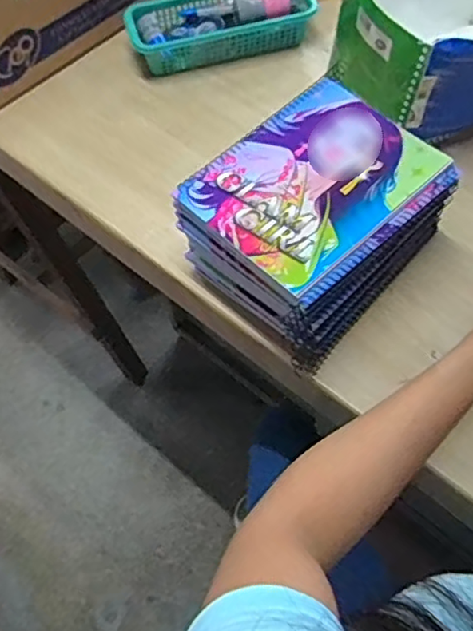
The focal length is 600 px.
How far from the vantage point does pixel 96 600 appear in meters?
1.31

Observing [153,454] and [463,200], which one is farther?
[153,454]

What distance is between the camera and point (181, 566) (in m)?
1.34

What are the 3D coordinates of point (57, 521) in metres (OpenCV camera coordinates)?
(-0.414, 0.477, 1.379)

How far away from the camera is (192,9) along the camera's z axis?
783 millimetres

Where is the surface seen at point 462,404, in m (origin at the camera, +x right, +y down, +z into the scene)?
(0.165, 0.065, 0.439)

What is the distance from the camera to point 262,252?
0.48m

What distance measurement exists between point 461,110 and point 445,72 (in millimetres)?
63

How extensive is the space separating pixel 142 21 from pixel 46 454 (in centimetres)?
105.6

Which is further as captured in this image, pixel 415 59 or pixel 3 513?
pixel 3 513

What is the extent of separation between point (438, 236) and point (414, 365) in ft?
0.51

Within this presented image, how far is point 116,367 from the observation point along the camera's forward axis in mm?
1600

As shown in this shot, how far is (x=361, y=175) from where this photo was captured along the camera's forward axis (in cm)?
52.7

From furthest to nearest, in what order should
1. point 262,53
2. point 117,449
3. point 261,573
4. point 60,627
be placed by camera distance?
1. point 117,449
2. point 60,627
3. point 262,53
4. point 261,573

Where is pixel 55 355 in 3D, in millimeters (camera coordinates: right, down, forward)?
(-503, 112, 1665)

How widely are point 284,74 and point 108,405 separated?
1.01 meters

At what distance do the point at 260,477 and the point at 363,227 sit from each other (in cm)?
39.8

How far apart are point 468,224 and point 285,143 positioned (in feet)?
0.76

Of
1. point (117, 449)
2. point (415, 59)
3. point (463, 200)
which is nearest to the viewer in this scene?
point (415, 59)

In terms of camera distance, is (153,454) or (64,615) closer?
(64,615)

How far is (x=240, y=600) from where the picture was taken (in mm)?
280

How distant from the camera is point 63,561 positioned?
134.6 centimetres

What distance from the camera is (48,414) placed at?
1.54m
